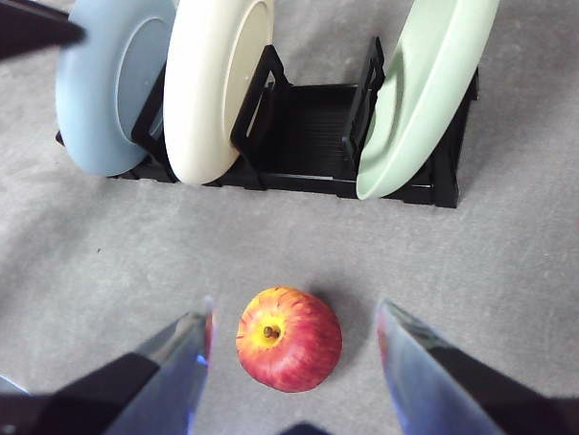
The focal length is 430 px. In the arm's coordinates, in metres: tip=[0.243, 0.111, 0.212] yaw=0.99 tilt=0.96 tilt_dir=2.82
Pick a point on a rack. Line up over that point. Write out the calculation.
Rack: pixel (309, 134)
Where the gripper would land: (394, 411)
Error right in the image: about -0.053 m
Error up in the image: about 0.251 m
Image right, in the arm's axes = (cos(yaw), sin(yaw)) = (cos(0.99), sin(0.99)) = (0.549, 0.836)
Image up, in the arm's axes = (-sin(yaw), cos(yaw)) = (-0.836, 0.549)
Move = error right * image right + error up * image up = -0.053 * (0.549, 0.836) + 0.251 * (-0.836, 0.549) = (-0.239, 0.093) m
New position = tip + move = (0.243, 0.111) + (-0.239, 0.093) = (0.004, 0.204) m
Length of the move = sqrt((-0.239)^2 + 0.093^2) = 0.256 m
Lined up already (within 0.02 m)? 0.256 >= 0.02, so no
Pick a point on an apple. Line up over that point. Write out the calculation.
Apple: pixel (289, 338)
Where the gripper would land: (394, 411)
Error right in the image: about -0.052 m
Error up in the image: about 0.036 m
Image right, in the arm's axes = (cos(yaw), sin(yaw)) = (cos(0.99), sin(0.99)) = (0.549, 0.836)
Image up, in the arm's axes = (-sin(yaw), cos(yaw)) = (-0.836, 0.549)
Move = error right * image right + error up * image up = -0.052 * (0.549, 0.836) + 0.036 * (-0.836, 0.549) = (-0.059, -0.024) m
New position = tip + move = (0.243, 0.111) + (-0.059, -0.024) = (0.184, 0.087) m
Length of the move = sqrt((-0.059)^2 + (-0.024)^2) = 0.064 m
Lined up already (within 0.02 m)? 0.064 >= 0.02, so no
